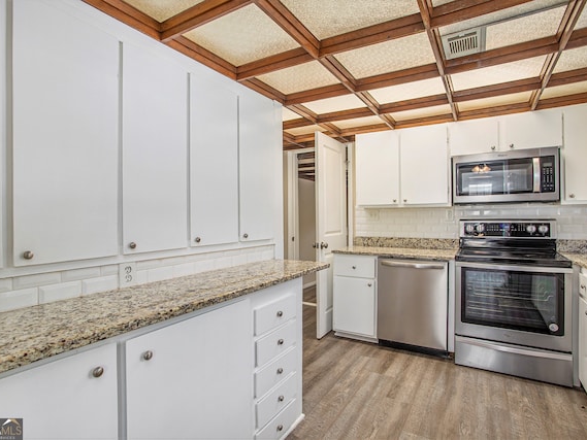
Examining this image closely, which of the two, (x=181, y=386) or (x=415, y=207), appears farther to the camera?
(x=415, y=207)

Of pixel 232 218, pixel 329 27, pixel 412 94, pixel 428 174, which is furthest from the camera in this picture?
pixel 428 174

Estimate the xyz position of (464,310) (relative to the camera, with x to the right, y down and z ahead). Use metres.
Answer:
(1.46, 0.77, 2.80)

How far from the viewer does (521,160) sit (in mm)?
2855

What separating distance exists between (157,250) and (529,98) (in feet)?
10.5

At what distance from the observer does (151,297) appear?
4.56 feet

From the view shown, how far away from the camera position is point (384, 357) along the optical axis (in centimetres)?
296

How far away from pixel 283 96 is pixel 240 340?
6.65 ft

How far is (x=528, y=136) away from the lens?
2.84m

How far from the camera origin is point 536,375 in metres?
2.51

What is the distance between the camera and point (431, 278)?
292 cm

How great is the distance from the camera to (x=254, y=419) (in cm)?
164

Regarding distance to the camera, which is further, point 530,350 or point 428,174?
point 428,174

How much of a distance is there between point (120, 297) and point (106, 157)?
0.63m

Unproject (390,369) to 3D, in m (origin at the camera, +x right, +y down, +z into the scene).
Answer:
(0.80, 1.24, 2.72)

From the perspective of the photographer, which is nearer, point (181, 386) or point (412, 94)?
point (181, 386)

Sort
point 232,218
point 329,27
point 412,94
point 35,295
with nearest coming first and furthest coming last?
point 35,295 < point 329,27 < point 232,218 < point 412,94

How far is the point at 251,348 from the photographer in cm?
162

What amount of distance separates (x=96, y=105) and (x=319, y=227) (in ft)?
7.68

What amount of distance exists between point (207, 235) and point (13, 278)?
95cm

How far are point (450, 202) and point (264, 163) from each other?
1.89 metres

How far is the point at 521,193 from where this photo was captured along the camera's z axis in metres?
2.86

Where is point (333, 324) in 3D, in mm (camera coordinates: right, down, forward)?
(426, 1112, 3481)
